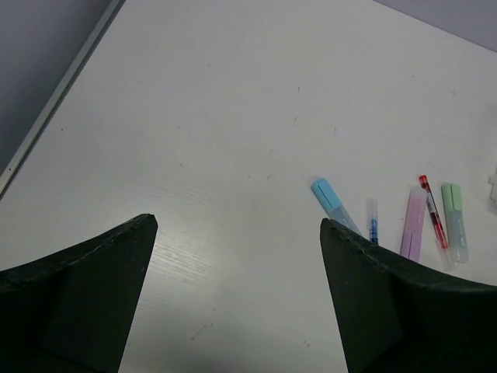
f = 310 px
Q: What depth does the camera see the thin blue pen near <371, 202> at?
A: The depth is 43.4 centimeters.
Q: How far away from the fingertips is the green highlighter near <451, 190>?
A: Close to 43.9 centimeters.
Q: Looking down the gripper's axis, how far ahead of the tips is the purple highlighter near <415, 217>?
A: 16.3 centimeters forward.
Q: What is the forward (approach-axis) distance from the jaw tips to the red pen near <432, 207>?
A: Still 18.3 centimeters.
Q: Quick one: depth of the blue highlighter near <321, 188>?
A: Close to 41.0 centimeters.
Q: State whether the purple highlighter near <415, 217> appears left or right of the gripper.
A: Right for the purple highlighter near <415, 217>.
